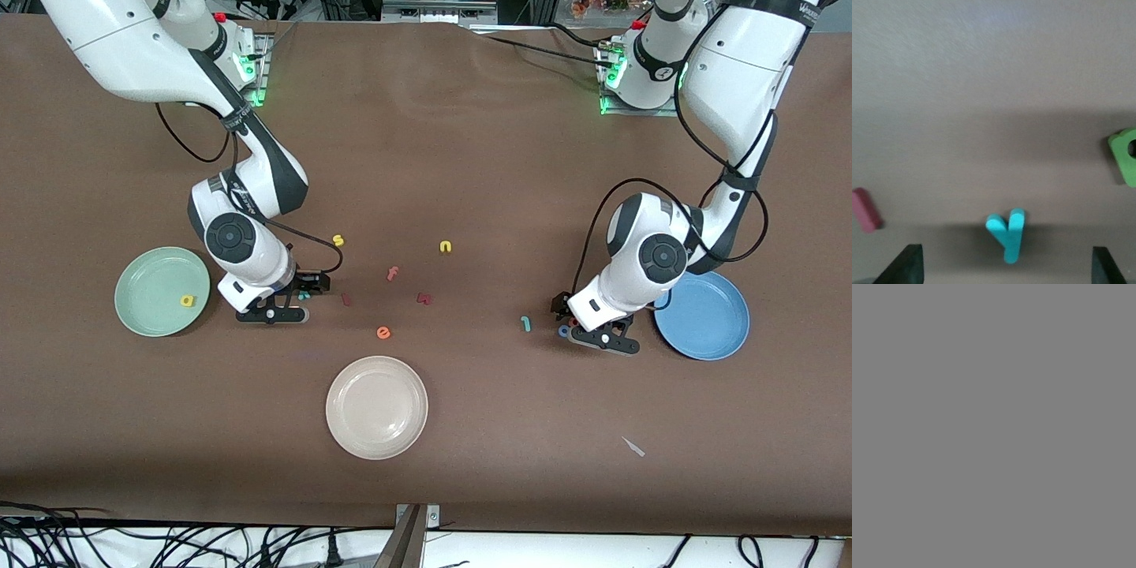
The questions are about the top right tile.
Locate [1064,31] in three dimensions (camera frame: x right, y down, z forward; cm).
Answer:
(3.9, -6.0, 15.4)

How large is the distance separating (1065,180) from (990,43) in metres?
0.09

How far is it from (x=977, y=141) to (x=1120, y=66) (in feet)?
0.30

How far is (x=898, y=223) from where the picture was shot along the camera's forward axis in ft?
0.63

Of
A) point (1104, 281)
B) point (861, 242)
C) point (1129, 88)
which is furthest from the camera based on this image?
point (861, 242)

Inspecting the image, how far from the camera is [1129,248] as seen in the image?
17.5 cm

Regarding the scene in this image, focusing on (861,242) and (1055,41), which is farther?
(861,242)

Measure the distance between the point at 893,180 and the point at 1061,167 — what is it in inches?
4.07

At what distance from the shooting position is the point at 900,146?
0.592 ft

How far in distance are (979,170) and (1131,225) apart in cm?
10.2

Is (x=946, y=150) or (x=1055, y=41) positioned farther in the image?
(x=946, y=150)

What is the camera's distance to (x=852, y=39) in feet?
0.56

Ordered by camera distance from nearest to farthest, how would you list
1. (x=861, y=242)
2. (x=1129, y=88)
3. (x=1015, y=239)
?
1. (x=1129, y=88)
2. (x=1015, y=239)
3. (x=861, y=242)

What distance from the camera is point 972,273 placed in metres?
0.19

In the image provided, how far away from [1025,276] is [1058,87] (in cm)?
12.4

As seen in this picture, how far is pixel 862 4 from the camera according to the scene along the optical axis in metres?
0.17

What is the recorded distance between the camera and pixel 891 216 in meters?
0.19

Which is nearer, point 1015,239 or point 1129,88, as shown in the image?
point 1129,88

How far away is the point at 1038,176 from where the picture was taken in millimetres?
173

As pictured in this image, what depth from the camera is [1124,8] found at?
0.15 m

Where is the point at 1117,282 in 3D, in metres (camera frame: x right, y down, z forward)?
(0.049, 0.056, 0.108)

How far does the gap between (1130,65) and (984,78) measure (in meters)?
0.08

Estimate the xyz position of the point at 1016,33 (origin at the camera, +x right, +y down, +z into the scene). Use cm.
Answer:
(1.3, -5.9, 15.8)
